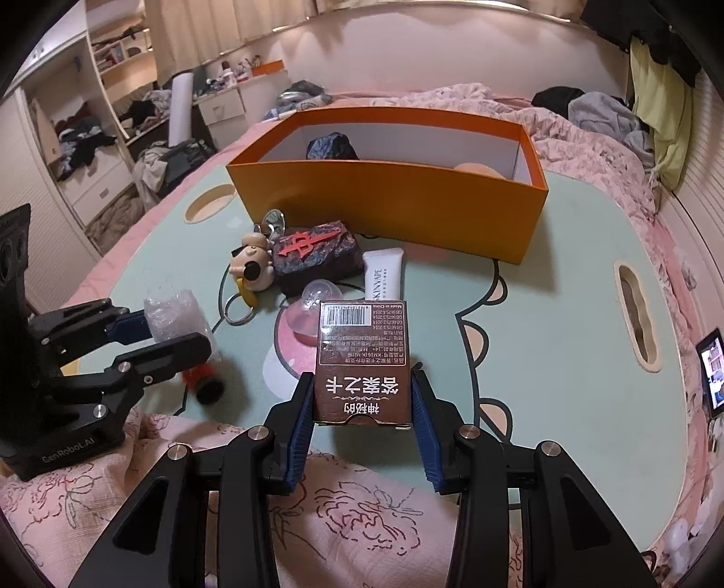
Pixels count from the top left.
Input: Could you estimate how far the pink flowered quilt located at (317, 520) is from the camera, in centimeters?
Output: 7.9 cm.
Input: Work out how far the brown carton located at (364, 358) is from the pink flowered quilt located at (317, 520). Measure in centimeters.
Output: 6.8 cm.
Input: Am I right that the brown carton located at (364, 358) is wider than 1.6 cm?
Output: Yes.
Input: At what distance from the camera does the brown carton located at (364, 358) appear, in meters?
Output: 0.112 m.
